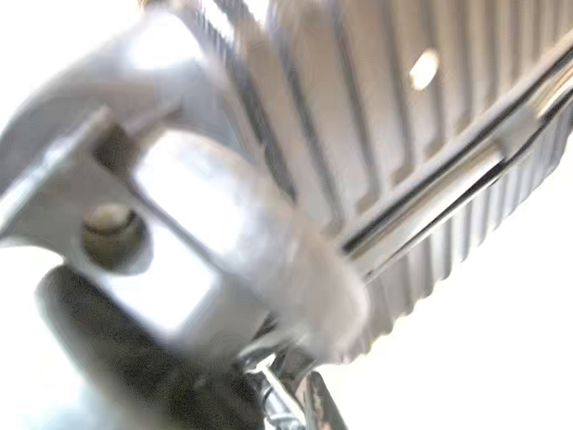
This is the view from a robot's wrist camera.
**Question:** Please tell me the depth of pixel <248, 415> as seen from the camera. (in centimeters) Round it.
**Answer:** about 8 centimeters

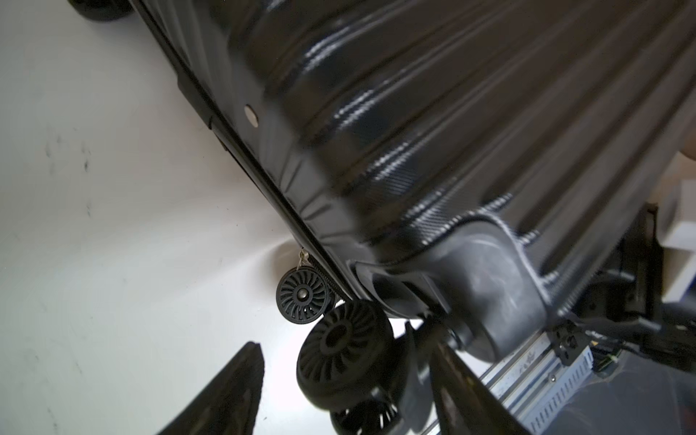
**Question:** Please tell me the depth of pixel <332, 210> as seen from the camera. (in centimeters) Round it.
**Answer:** about 10 centimeters

